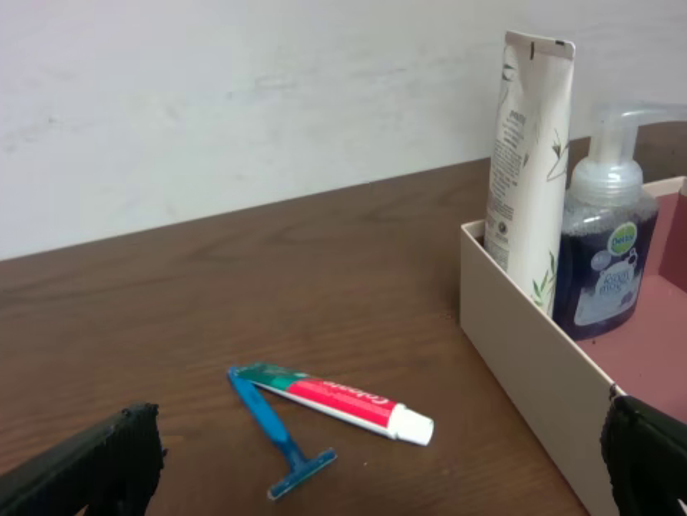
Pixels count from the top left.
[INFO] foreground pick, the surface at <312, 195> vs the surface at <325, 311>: the surface at <325, 311>
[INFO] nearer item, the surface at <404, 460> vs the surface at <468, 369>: the surface at <404, 460>
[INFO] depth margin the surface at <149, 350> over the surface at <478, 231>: 3.0 inches
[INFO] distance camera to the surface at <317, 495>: 10.4 inches
